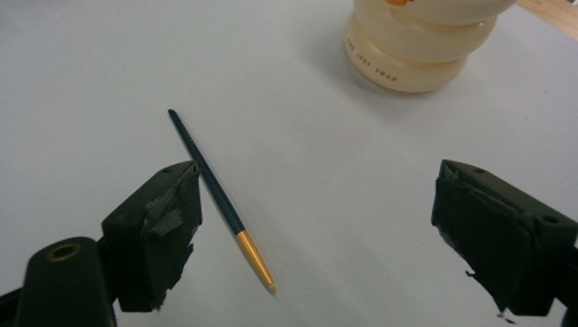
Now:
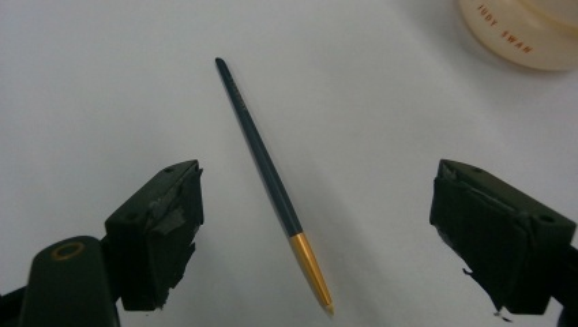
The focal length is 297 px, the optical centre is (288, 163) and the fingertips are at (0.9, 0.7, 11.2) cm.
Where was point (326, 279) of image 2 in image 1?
[268, 265]
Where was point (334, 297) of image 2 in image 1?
[276, 278]
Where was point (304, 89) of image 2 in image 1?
[241, 126]
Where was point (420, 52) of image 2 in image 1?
[325, 89]
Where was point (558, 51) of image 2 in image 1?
[414, 78]
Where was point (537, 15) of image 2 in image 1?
[396, 58]
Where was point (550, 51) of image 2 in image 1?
[409, 78]
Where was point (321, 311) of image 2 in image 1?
[265, 292]
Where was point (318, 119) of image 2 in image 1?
[254, 147]
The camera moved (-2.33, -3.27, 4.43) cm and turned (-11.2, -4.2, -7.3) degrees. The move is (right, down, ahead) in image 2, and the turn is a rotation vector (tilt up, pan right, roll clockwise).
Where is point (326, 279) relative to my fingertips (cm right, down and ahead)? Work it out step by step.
In image 1: (268, 265)
Lens distortion: small
Corrected for the turn = (268, 265) rotated by (11.2, 4.2, 7.3) degrees = (282, 202)
Disparity in y = 202 - 279 = -77 px
Pixels from centre = 202 - 163 = 39 px
Depth = (focal length * move down - pixels from centre * move ahead) / disparity = (297 * (-3.27) - 39 * 4.43) / (-77) = (-971.19 - 172.77) / (-77) = -1143.96 / (-77) = 14.9 cm
Right of the camera = (x - centre x) * depth / focal length = (326 - 288) * 14.9 / 297 = 1.9 cm
Down from the camera = (y - centre y) * depth / focal length = (279 - 163) * 14.9 / 297 = 5.8 cm
Offset = (right, down, depth) - fingertips = (1.9, 5.8, 14.9) - (0.9, 0.7, 11.2) = (1.0, 5.1, 3.7) cm
Between the fingers? no
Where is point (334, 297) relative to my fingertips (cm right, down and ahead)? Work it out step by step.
In image 1: (276, 278)
Lens distortion: small
Corrected for the turn = (276, 278) rotated by (11.2, 4.2, 7.3) degrees = (288, 214)
Disparity in y = 214 - 297 = -83 px
Pixels from centre = 214 - 163 = 51 px
Depth = (focal length * move down - pixels from centre * move ahead) / disparity = (297 * (-3.27) - 51 * 4.43) / (-83) = (-971.19 - 225.93) / (-83) = -1197.12 / (-83) = 14.4 cm
Right of the camera = (x - centre x) * depth / focal length = (334 - 288) * 14.4 / 297 = 2.2 cm
Down from the camera = (y - centre y) * depth / focal length = (297 - 163) * 14.4 / 297 = 6.5 cm
Offset = (right, down, depth) - fingertips = (2.2, 6.5, 14.4) - (0.9, 0.7, 11.2) = (1.3, 5.8, 3.2) cm
Between the fingers? no
